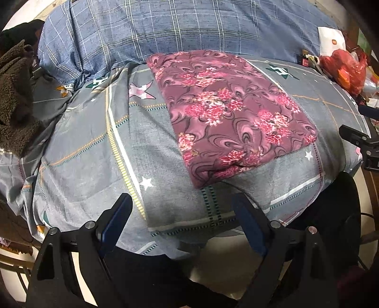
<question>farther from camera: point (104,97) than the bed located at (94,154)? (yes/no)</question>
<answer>yes</answer>
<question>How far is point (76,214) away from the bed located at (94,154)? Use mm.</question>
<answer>106 millimeters</answer>
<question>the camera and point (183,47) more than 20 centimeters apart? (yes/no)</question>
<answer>yes</answer>
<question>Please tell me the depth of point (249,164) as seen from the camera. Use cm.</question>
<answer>16.3 centimeters</answer>
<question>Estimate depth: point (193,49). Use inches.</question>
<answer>16.2 inches</answer>
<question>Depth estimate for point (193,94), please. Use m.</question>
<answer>0.196 meters</answer>
